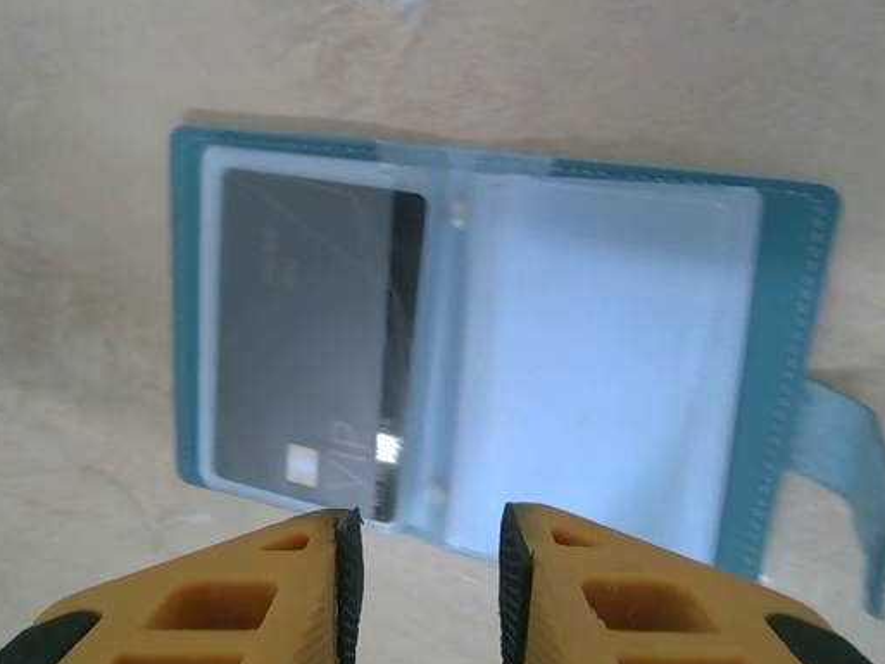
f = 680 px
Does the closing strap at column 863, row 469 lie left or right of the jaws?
right
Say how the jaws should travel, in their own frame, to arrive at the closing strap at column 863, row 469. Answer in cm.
right: 9.6 centimeters, down: 3.0 centimeters, forward: 4.8 centimeters
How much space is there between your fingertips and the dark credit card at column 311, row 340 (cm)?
about 8.4 centimeters
